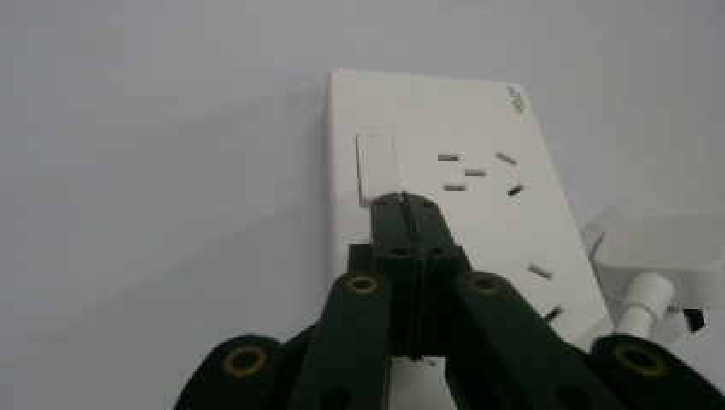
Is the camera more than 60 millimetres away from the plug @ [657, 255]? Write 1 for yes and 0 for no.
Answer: 1
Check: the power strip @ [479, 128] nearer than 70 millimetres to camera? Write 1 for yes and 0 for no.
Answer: 0
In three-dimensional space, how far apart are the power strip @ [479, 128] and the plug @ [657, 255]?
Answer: 76 millimetres
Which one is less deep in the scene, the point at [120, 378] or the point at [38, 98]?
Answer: the point at [120, 378]
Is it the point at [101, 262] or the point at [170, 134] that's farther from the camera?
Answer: the point at [170, 134]
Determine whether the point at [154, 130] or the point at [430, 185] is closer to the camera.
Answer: the point at [430, 185]
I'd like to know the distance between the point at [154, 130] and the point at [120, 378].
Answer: 92 millimetres
